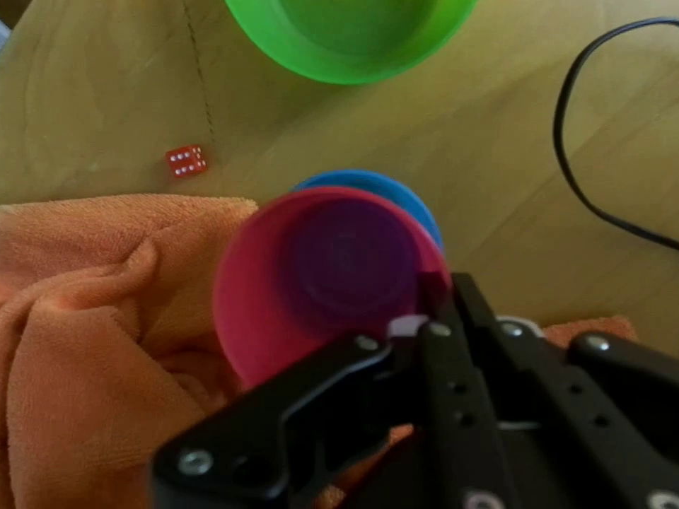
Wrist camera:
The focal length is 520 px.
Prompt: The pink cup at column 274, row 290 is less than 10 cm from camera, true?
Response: nope

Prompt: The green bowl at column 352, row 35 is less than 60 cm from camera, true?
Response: yep

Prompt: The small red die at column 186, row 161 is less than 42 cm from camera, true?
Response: yep

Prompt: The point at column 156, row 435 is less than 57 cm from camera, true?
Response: yep

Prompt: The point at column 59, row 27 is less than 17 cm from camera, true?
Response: nope

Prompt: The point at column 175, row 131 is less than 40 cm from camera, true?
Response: yep

